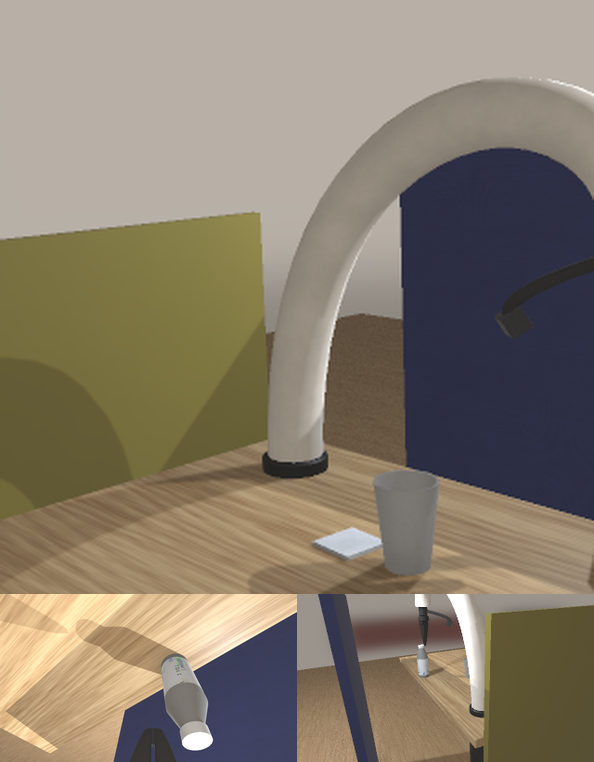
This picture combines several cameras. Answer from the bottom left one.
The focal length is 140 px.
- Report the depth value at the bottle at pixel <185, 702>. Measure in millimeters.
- Approximately 159 millimeters
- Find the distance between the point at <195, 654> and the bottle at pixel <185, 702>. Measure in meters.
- Approximately 0.135 meters
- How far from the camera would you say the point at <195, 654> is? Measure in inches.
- Approximately 10.4 inches
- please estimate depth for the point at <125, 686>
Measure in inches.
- Approximately 12.0 inches
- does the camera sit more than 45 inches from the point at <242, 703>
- No
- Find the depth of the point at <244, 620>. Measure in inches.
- Approximately 9.1 inches
